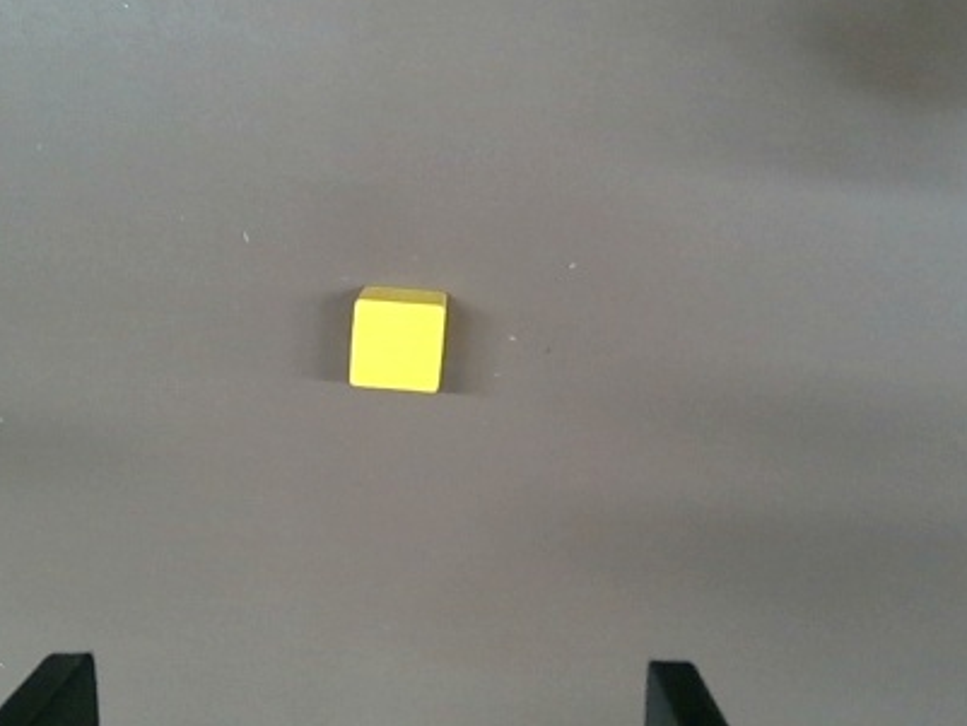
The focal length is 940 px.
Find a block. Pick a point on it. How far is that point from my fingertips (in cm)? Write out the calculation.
Where the fingertips would meet: pixel (381, 683), depth ≈ 16.4 cm
Block: pixel (399, 341), depth ≈ 51.2 cm
Ahead = object depth − fingertip depth = 51.2 − 16.4 = 34.8 cm
Right of the fingertips ≈ -1.3 cm
Down from the fingertips ≈ -6.1 cm
Straight-line distance = √(ahead² + right² + down²) = √(34.8² + (-1.3)² + (-6.1)²) = 35.4 cm
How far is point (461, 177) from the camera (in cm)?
54.0
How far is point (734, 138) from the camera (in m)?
0.532
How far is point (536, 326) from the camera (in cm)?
55.9
